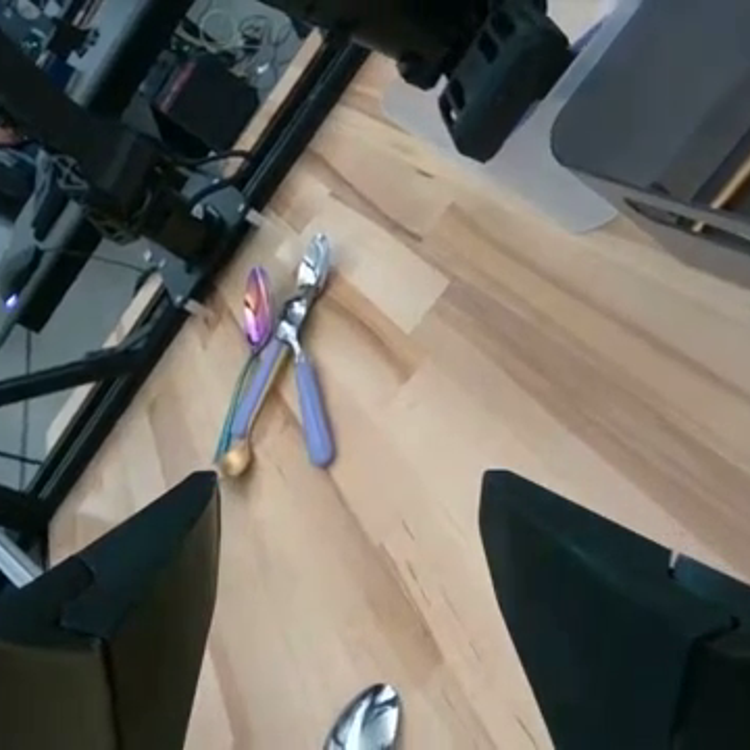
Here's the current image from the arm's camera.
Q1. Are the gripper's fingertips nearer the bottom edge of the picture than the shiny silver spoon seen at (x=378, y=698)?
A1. No

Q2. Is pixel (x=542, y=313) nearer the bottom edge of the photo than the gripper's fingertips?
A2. No

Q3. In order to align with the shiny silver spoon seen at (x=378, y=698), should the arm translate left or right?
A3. Right

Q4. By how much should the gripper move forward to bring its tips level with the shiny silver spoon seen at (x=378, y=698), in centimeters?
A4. 14.7 cm

